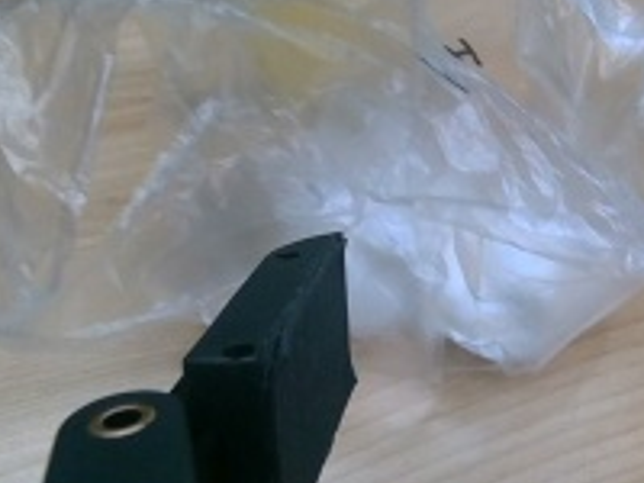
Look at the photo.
What is the true 3D distance from the spot at x=594, y=239 to the spot at x=384, y=66? Give it in cm.
Roughly 6.3 cm.
Need the farther of the spot at x=342, y=429 and the spot at x=291, y=143 from the camera.
The spot at x=342, y=429.
What is the true 3D distance from the spot at x=378, y=362 to the spot at x=458, y=449? Give it in cm.
Roughly 4.0 cm.
Straight-line distance, the spot at x=291, y=143 to the spot at x=342, y=143? Give it in cm.
Roughly 1.3 cm.
